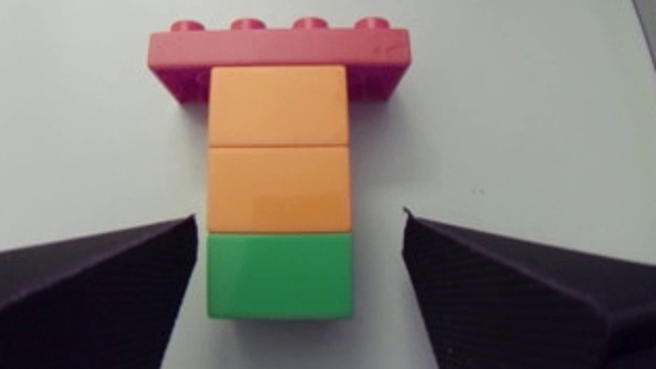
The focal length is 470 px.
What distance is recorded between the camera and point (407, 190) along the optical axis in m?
0.137

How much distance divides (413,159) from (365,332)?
2.04 inches

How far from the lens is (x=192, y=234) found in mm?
117

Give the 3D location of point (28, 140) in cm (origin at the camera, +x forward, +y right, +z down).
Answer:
(13.0, -9.6, -1.1)

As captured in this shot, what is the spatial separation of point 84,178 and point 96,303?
0.075 metres

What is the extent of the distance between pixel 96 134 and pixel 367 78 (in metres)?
0.083

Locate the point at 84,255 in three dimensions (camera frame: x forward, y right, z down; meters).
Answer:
(0.071, -0.040, 0.013)

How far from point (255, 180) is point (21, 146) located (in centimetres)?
8.4

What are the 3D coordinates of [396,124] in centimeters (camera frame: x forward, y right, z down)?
(13.9, 2.0, -1.8)

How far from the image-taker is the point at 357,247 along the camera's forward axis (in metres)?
0.134

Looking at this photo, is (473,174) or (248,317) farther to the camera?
(473,174)

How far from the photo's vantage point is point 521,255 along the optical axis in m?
0.081

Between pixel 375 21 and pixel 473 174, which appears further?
pixel 473 174

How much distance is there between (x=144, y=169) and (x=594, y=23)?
16.3 centimetres

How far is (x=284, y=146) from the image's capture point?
11.2 cm

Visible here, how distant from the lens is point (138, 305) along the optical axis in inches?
3.37

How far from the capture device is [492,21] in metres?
0.144

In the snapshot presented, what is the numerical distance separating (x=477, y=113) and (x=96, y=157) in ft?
0.386

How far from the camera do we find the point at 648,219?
0.462 feet

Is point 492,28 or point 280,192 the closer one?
point 280,192

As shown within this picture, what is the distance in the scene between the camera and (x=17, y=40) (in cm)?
13.3
